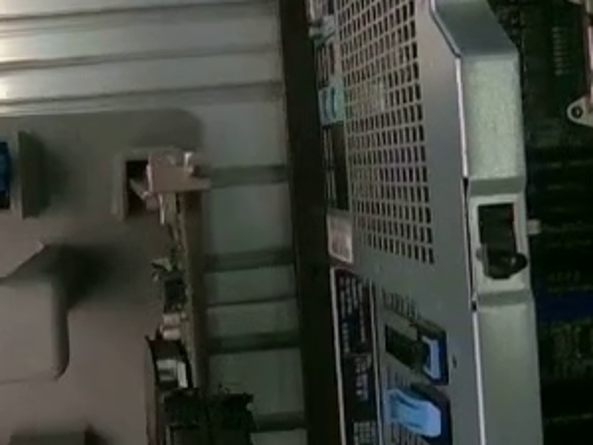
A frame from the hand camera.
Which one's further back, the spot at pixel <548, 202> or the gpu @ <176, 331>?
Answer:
the spot at pixel <548, 202>
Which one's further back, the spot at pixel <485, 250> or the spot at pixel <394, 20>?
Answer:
the spot at pixel <394, 20>
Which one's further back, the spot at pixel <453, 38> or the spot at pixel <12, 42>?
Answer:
the spot at pixel <12, 42>
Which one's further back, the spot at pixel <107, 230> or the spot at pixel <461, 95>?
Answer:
the spot at pixel <107, 230>
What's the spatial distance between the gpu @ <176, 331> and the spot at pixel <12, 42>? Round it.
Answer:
16 centimetres
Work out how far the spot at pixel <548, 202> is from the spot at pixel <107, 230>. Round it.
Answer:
20 centimetres
